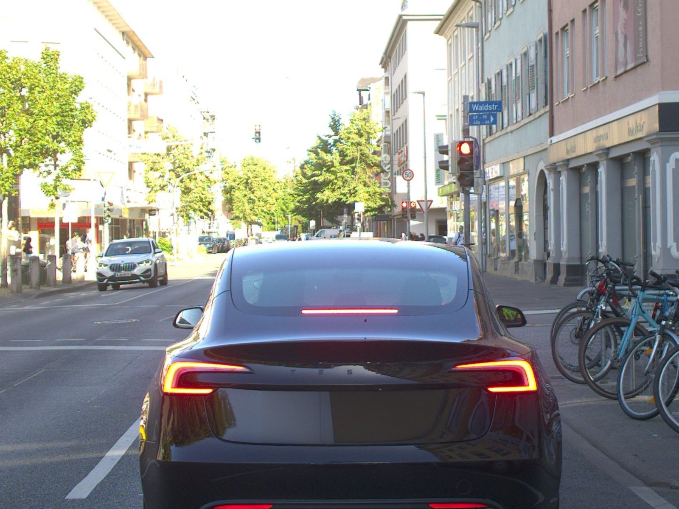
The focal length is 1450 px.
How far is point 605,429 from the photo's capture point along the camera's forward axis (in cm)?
1095

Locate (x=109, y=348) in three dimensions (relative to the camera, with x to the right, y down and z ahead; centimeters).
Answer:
(-298, 120, 1887)

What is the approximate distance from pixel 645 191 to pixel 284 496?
27487 mm

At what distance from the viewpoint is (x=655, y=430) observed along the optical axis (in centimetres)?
1076

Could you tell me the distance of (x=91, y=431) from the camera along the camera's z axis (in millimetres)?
11236

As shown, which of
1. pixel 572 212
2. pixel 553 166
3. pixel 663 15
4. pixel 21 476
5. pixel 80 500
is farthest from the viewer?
pixel 553 166

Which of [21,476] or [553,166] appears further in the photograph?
[553,166]

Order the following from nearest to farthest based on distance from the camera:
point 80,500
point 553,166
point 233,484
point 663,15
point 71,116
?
point 233,484, point 80,500, point 663,15, point 553,166, point 71,116

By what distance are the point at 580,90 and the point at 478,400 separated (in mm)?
33150

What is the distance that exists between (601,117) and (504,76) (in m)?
18.5

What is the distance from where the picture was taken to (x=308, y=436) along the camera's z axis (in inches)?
225

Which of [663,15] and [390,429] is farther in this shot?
[663,15]

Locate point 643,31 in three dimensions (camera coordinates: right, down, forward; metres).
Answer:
(6.22, -4.53, 29.64)

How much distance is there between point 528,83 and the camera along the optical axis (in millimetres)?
46238

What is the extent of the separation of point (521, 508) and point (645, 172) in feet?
89.5

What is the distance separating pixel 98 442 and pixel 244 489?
4985 millimetres

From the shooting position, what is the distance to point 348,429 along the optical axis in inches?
227

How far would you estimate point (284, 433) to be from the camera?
571 cm

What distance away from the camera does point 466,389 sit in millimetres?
5720

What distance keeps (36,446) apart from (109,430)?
74 cm

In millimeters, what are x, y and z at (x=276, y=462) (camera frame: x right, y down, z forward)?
(-247, 804, 5657)

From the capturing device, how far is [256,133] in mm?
64635

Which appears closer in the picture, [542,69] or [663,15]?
[663,15]
